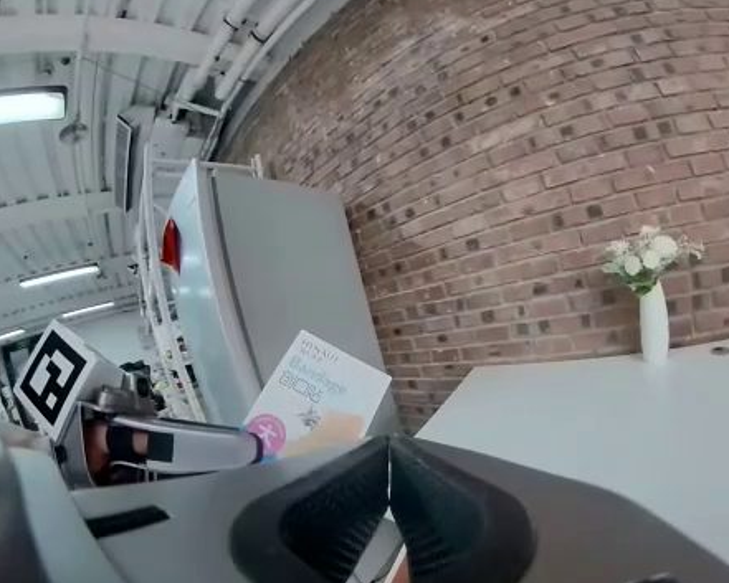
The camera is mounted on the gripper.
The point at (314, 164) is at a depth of 114.7 centimeters.
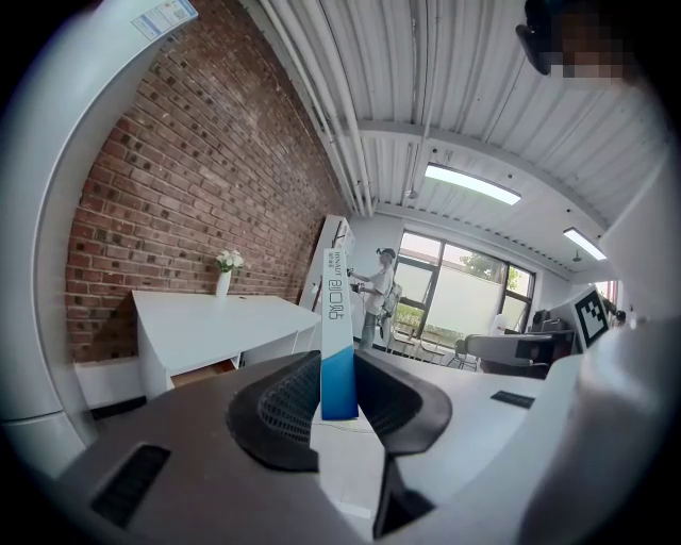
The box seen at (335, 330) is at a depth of 10.5 centimeters.
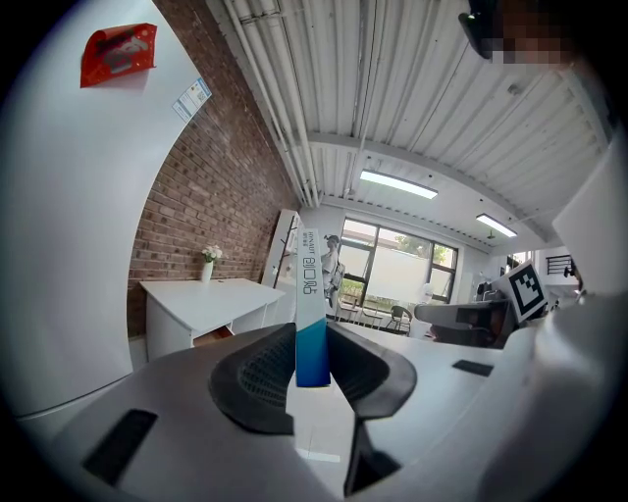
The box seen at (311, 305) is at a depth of 10.5 centimeters.
